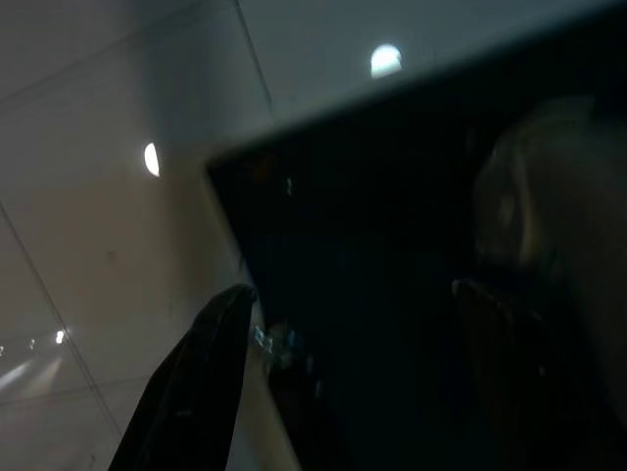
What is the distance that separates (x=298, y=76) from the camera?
0.60m

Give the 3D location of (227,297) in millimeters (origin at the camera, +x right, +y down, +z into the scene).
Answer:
(-22, 15, 99)

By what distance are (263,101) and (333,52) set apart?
12.8 centimetres

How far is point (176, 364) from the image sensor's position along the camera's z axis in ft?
0.25

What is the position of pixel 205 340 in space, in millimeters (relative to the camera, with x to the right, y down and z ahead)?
(-23, 22, 82)

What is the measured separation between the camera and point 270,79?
61.0 cm

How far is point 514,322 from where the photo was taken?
0.08 meters

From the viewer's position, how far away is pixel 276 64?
1.986 feet

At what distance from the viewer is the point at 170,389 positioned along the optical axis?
0.07 metres

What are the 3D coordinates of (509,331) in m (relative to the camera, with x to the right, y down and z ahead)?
(0.040, 0.020, 0.083)

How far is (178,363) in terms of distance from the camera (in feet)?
0.25

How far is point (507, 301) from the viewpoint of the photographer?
3.59 inches

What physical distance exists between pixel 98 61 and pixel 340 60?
395 millimetres

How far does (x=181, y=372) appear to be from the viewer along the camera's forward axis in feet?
0.25
